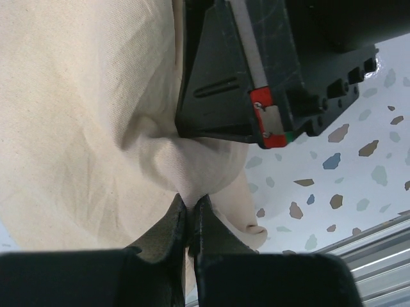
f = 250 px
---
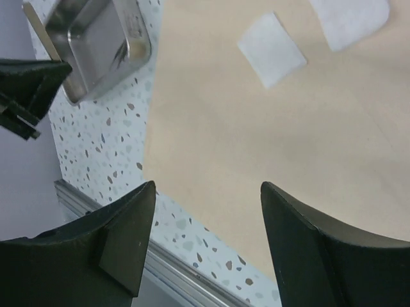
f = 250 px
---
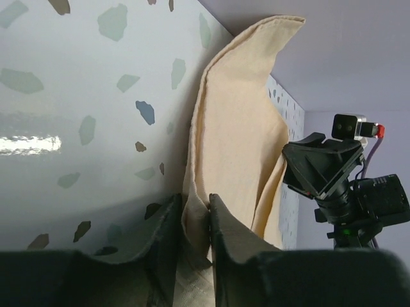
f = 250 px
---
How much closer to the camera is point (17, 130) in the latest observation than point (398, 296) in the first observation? 19.7 centimetres
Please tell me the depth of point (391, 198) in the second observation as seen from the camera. about 23.5 centimetres
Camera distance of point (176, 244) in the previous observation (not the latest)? about 48.9 centimetres
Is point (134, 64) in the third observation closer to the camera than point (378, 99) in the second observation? yep
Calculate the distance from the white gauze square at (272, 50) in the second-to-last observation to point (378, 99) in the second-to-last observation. about 11.1 centimetres
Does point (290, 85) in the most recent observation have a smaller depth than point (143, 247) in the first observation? nope
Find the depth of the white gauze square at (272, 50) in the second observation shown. about 26.0 centimetres
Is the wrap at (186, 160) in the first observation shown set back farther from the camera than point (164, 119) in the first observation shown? nope
